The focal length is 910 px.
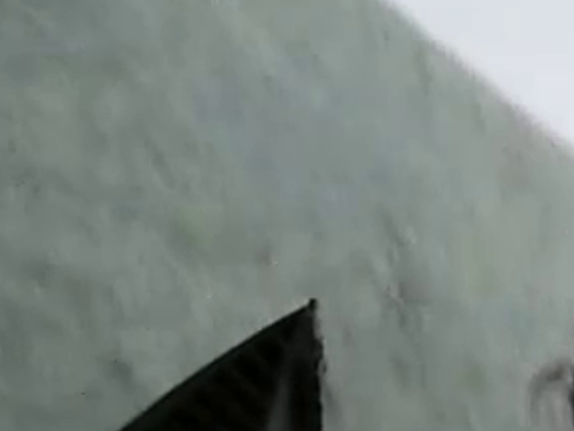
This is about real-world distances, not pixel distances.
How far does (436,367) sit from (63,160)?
0.144 meters

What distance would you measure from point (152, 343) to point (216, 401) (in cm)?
13.8

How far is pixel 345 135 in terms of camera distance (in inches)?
14.30

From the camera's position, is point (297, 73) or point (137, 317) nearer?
point (137, 317)

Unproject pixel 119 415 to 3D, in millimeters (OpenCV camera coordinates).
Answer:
(-41, 49, 228)

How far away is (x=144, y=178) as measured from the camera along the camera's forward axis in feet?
0.915

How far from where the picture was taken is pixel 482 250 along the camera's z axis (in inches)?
14.96

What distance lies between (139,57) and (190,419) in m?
0.219

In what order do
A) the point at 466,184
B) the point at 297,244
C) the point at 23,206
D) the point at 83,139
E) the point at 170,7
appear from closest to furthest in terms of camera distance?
the point at 23,206, the point at 83,139, the point at 297,244, the point at 170,7, the point at 466,184

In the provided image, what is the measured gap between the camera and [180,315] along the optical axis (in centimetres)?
25.8

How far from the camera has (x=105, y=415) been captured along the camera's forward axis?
0.741 feet

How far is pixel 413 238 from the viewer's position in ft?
1.158

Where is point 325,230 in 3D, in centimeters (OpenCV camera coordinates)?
(1.3, 0.5, 32.0)

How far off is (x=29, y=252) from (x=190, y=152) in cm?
7.5

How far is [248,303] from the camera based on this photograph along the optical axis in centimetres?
27.7

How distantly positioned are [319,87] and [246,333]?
5.38 inches

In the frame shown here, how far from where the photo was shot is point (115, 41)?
1.006ft

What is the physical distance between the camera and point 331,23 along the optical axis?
1.337 feet

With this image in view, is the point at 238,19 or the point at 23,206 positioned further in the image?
the point at 238,19

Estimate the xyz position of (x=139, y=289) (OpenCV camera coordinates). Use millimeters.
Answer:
(-40, 20, 254)

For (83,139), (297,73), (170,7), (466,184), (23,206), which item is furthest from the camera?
(466,184)

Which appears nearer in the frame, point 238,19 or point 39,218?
point 39,218
